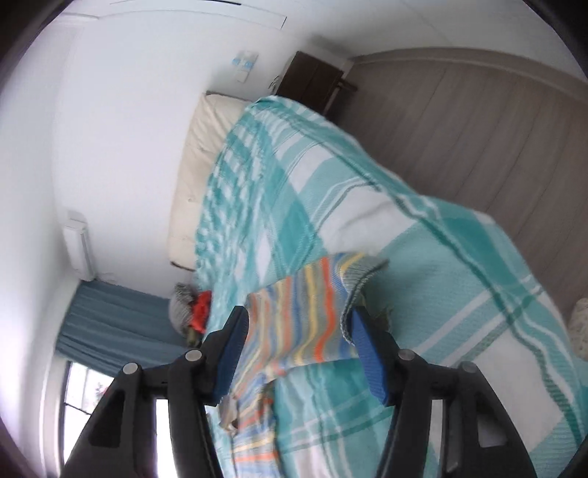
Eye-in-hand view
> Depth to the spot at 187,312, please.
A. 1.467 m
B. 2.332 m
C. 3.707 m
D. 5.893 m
B
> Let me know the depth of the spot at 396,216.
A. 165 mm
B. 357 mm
A
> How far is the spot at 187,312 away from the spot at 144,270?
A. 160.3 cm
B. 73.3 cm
B
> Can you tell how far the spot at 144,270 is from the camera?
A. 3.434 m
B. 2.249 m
B
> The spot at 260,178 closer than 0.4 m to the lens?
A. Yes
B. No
B
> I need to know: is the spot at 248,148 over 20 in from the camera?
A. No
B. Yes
B
